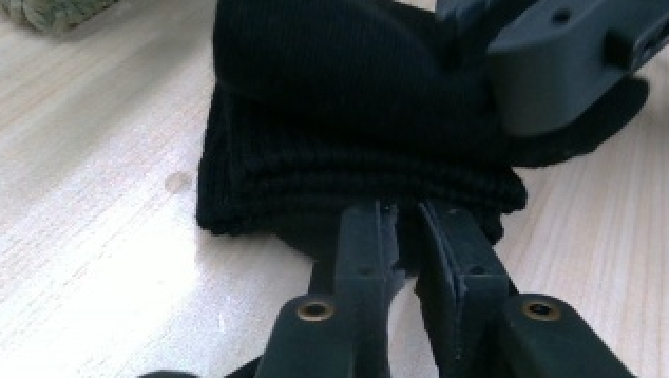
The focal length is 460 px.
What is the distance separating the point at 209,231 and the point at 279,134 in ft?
0.10

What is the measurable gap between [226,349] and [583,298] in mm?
105

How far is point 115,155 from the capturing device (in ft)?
0.38

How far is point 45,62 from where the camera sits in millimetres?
122

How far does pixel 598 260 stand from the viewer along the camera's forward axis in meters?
0.14

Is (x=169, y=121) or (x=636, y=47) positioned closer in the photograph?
(x=636, y=47)

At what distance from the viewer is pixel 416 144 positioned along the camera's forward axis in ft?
0.31

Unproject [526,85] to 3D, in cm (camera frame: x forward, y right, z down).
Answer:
(7.0, 3.0, -1.6)

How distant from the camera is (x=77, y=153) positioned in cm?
11.2

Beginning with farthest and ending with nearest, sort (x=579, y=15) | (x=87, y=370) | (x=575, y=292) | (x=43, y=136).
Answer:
(x=575, y=292)
(x=43, y=136)
(x=87, y=370)
(x=579, y=15)

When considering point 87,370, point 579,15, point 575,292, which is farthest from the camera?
point 575,292

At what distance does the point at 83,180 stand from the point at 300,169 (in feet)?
0.18

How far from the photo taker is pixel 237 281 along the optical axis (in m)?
0.11

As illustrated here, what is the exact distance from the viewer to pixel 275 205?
9.3cm

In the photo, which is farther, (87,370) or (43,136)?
(43,136)

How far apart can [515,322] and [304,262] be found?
63mm

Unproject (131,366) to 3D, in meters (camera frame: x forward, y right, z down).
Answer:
(0.092, -0.040, 0.036)

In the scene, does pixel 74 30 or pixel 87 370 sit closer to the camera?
pixel 87 370

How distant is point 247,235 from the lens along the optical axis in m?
0.11

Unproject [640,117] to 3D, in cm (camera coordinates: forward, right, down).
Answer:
(19.3, 13.4, -3.1)

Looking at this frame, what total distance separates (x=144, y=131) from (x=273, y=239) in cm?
4.3

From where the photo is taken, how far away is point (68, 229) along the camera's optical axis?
0.10 metres

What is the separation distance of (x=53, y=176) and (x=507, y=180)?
0.10m
